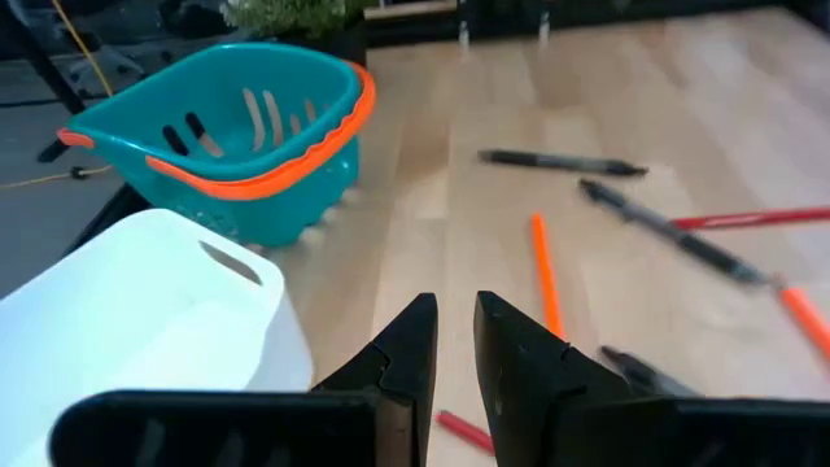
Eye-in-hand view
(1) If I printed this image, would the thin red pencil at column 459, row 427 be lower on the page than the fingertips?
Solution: Yes
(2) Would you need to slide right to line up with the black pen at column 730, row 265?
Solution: Yes
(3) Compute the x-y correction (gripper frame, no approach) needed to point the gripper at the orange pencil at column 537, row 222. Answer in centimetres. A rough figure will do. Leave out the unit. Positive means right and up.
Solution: 8, -4
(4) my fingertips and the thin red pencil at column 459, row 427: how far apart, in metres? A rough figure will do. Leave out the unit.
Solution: 0.14
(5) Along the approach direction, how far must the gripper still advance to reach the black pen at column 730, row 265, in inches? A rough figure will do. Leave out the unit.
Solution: 6
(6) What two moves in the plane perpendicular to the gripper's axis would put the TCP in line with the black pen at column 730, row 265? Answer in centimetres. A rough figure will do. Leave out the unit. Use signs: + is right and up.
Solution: 19, -5
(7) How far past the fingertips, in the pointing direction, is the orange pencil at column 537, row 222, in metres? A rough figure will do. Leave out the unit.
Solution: 0.21
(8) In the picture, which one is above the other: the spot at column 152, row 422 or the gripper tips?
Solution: The gripper tips
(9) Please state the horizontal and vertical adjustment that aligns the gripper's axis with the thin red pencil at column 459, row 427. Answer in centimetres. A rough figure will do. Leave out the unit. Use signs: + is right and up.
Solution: 1, -11
